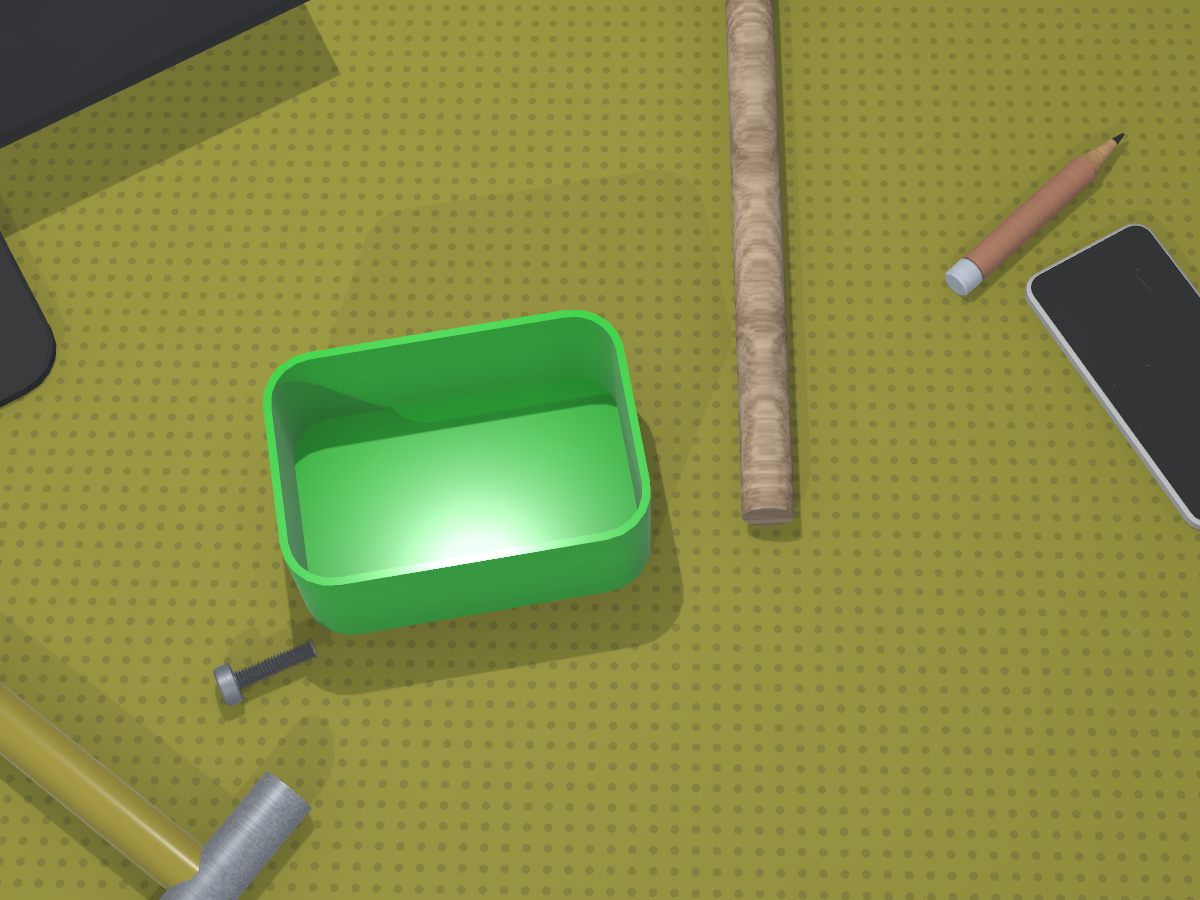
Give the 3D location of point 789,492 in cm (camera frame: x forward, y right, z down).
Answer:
(100.5, 9.0, 2.0)

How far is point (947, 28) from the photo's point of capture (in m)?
1.125

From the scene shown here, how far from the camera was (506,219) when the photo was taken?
108.7 centimetres

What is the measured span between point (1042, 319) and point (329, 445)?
1.175ft

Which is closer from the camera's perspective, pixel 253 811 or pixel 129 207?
pixel 253 811

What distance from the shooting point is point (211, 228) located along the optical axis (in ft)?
3.571

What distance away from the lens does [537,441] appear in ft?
3.400

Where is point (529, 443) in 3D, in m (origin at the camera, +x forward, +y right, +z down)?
(1.036, -0.034, -0.003)

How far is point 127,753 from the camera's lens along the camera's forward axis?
98.4 cm

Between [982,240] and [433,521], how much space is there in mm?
309

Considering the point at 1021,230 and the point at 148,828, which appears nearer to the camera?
the point at 148,828

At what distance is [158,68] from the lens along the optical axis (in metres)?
1.026

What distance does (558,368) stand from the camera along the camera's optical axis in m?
1.036

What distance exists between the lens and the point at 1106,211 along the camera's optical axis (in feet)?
3.549

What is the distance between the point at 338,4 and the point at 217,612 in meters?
0.345

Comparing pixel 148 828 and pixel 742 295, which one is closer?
pixel 148 828

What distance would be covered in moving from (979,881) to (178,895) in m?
0.357
